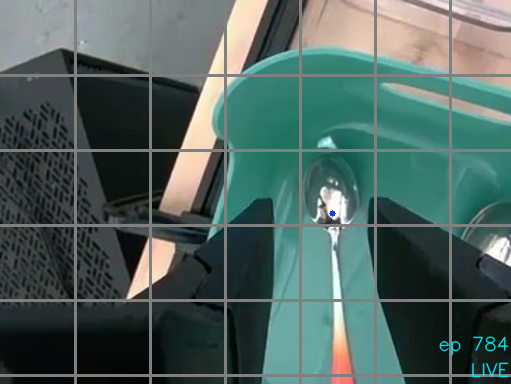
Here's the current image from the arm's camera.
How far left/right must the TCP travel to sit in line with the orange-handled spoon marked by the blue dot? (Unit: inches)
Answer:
right: 0.8
